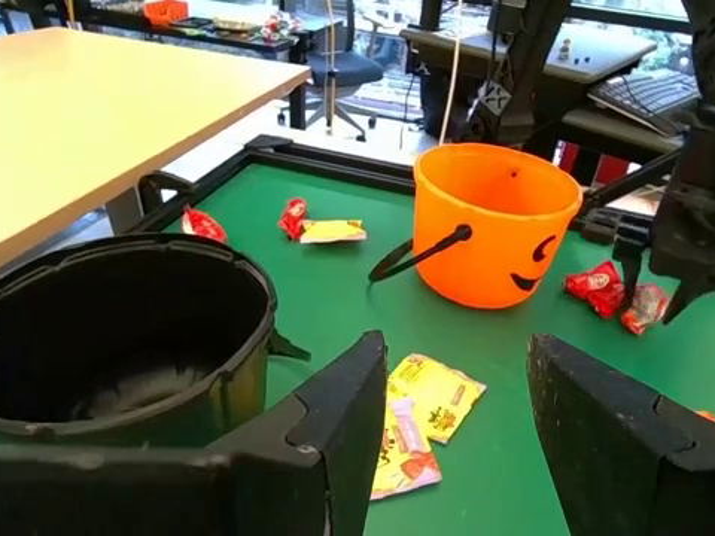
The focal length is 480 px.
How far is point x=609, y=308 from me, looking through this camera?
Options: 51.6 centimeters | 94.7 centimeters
51.6 centimeters
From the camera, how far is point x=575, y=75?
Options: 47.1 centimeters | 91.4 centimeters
91.4 centimeters
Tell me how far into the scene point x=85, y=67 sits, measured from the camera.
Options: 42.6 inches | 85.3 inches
42.6 inches
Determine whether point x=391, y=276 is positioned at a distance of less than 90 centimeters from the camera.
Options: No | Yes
Yes
